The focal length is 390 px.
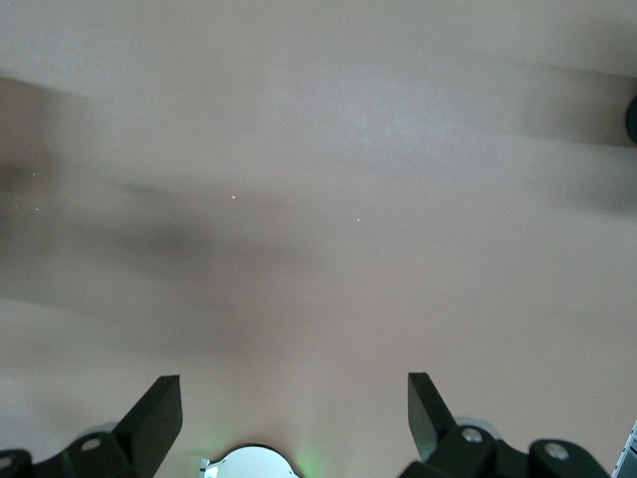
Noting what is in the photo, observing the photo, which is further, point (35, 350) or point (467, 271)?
point (35, 350)

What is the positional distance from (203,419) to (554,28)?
2.798 feet

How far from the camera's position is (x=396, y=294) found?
642 mm

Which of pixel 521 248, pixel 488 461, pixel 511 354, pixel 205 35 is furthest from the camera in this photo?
pixel 511 354

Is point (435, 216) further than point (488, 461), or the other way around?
point (435, 216)

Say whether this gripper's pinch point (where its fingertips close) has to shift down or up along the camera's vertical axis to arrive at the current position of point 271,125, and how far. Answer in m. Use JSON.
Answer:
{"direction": "up", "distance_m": 0.232}

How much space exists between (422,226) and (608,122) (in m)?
0.314

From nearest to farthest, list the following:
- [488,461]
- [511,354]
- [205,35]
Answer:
1. [488,461]
2. [205,35]
3. [511,354]

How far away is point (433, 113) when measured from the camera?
572 millimetres

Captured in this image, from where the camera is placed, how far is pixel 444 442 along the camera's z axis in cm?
10.6

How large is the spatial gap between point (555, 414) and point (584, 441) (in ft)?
0.273

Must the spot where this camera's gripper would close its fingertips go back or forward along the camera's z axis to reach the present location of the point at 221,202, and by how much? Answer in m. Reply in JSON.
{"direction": "forward", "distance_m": 0.444}

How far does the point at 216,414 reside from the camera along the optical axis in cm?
70.3

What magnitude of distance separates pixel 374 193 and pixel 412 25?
0.244m

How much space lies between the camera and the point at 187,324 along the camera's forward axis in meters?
0.659

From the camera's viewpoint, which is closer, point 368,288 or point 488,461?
point 488,461

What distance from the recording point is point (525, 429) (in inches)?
27.69

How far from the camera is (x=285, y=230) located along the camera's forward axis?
618mm

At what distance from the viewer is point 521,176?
0.593 meters

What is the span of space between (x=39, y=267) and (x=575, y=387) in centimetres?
95.2

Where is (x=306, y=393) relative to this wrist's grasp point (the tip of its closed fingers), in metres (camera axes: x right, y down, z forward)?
(-0.016, 0.215, 0.526)

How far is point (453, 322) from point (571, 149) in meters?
0.327

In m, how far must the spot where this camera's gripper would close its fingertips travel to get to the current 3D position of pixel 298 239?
0.462

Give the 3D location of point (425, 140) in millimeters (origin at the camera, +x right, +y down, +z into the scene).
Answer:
(158, -151, 582)

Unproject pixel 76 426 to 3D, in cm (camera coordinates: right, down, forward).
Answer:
(-45.7, 34.8, 71.3)

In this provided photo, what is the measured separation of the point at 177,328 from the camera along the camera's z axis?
2.168 ft

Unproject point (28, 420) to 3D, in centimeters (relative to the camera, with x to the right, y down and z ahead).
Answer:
(-54.4, 33.5, 71.1)
